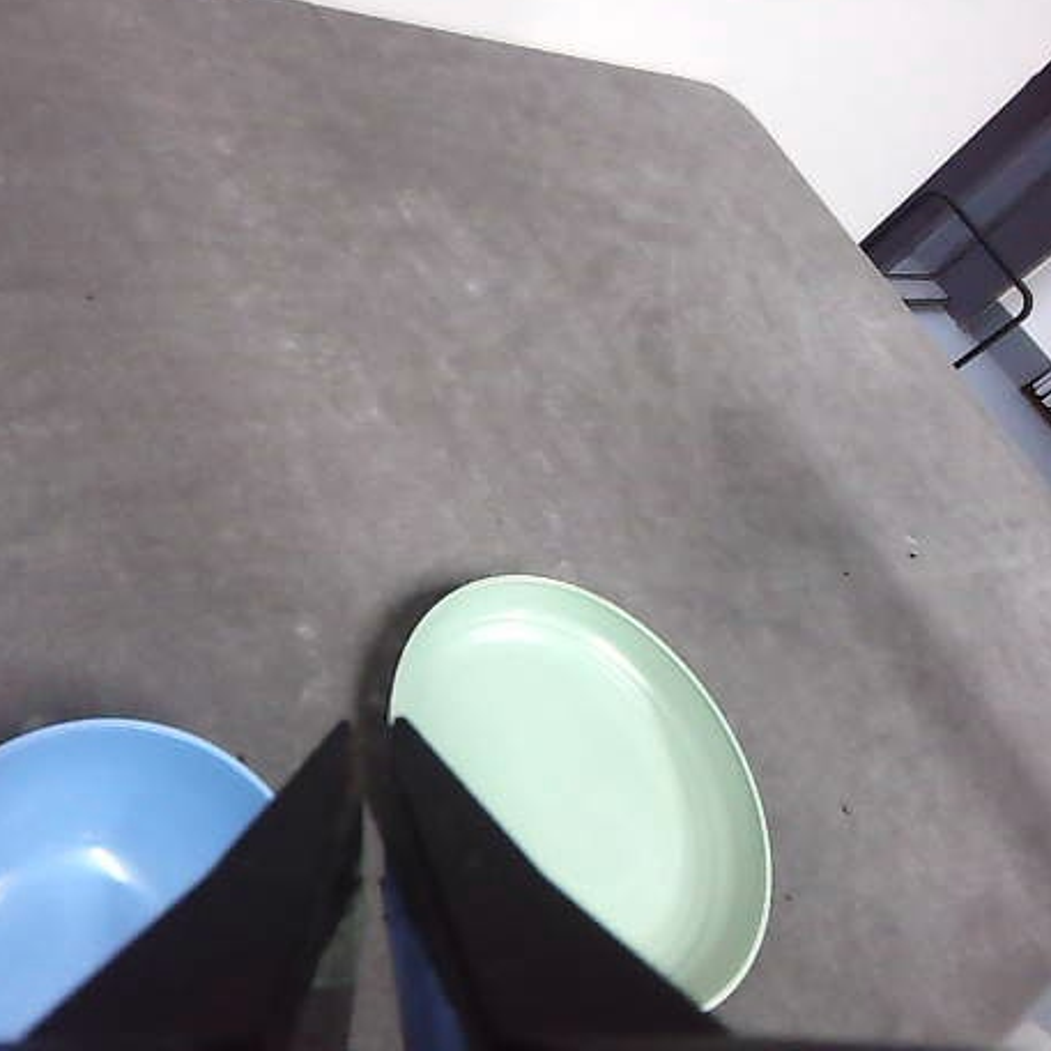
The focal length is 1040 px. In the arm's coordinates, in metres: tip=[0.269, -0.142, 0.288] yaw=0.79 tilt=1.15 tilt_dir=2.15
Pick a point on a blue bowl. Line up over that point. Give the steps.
Blue bowl: pixel (49, 870)
Spot straight below the gripper: below the image
Offset right in the image ≈ -0.002 m
Offset up in the image ≈ 0.085 m
Image right, in the arm's axes = (cos(yaw), sin(yaw)) = (cos(0.79), sin(0.79)) = (0.704, 0.710)
Image up, in the arm's axes = (-sin(yaw), cos(yaw)) = (-0.710, 0.704)
Move = offset right · image right + offset up · image up = -0.002 · (0.704, 0.710) + 0.085 · (-0.710, 0.704) = (-0.062, 0.058) m
Target = tip + move = (0.269, -0.142) + (-0.062, 0.058) = (0.207, -0.084) m
Length of the move = √((-0.062)² + 0.058²) = 0.085 m
Lined up before moving (within 0.02 m)? 0.085 ≥ 0.02, so no
